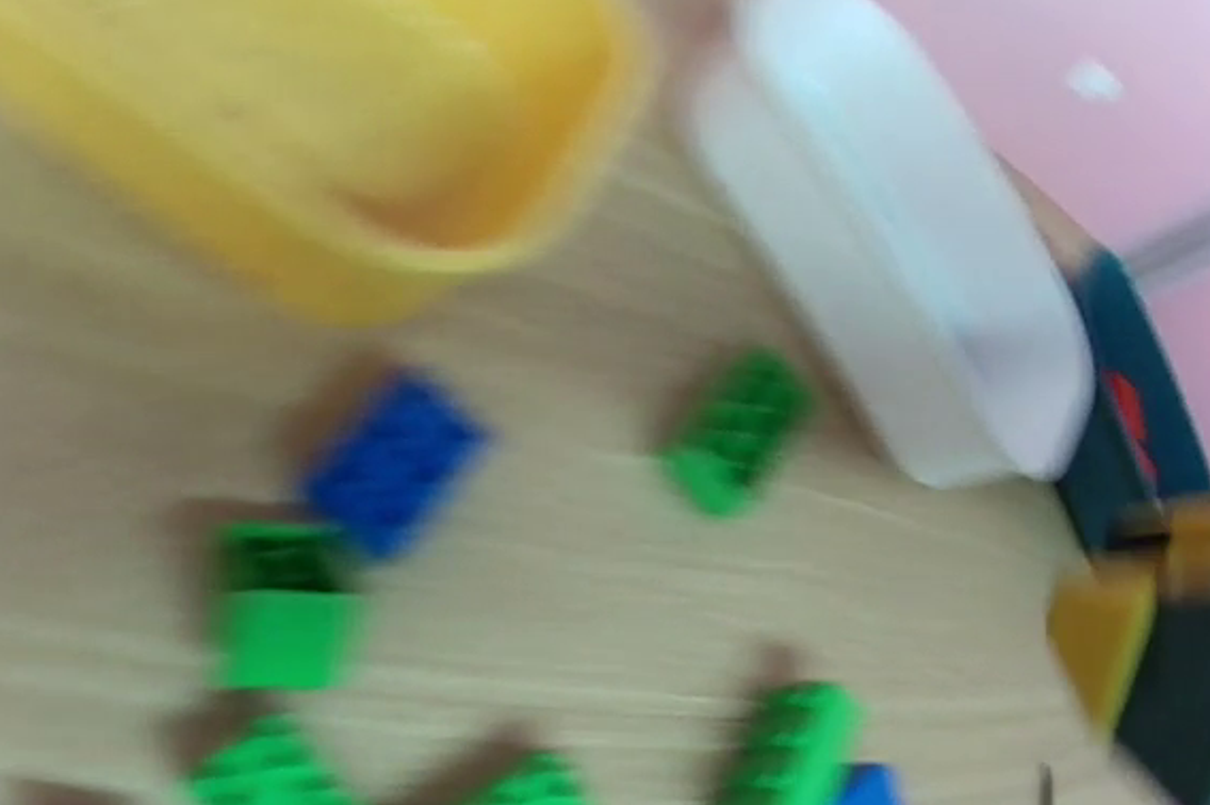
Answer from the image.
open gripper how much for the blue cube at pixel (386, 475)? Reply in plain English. It's about 1.2 inches across.
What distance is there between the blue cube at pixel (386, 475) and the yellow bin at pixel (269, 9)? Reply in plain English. I get 6.9 inches.
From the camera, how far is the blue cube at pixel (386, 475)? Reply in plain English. The blue cube at pixel (386, 475) sits about 9.2 inches away.
